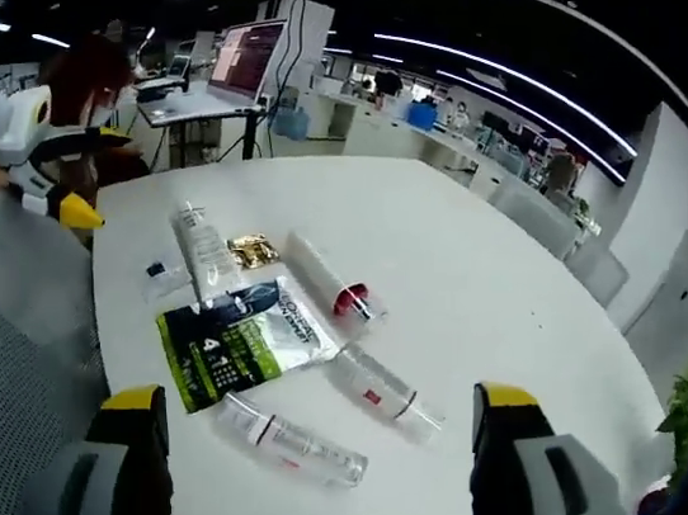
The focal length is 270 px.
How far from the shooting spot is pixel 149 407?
0.219 ft

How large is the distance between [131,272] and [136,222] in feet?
0.39

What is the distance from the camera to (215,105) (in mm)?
506

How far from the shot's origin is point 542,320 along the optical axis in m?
0.43

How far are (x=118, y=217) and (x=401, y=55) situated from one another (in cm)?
613.7

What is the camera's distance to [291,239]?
1.133ft

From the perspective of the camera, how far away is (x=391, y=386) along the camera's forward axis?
0.22 metres

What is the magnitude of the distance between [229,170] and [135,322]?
42.0 centimetres

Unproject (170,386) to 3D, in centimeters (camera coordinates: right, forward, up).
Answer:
(-14.9, 17.7, -11.2)

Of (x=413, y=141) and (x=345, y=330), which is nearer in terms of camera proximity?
(x=345, y=330)

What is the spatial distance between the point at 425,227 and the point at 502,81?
561.0 cm

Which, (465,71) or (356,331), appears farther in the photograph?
(465,71)

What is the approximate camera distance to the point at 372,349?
27.9 cm

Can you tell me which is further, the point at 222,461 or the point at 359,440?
the point at 359,440

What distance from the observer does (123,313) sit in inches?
8.21

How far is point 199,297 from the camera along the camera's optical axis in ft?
0.86

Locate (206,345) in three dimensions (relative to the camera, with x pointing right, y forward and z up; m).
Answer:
(-0.129, 0.217, -0.083)

